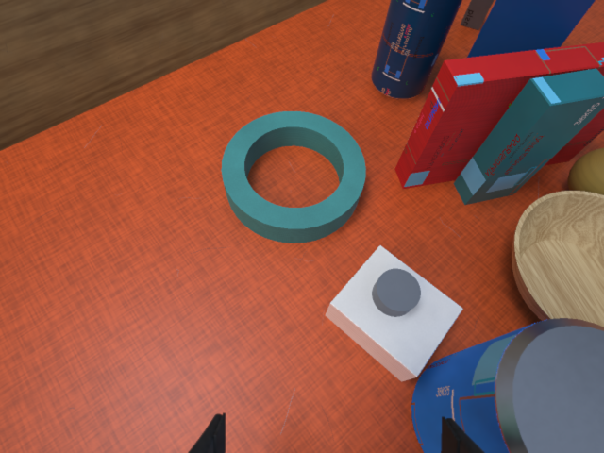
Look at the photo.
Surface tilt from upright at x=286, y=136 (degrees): 0
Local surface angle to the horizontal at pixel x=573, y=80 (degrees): 0
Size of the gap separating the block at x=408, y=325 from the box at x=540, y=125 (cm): 9.2
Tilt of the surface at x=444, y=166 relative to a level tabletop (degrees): 90
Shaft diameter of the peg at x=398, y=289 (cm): 2.7
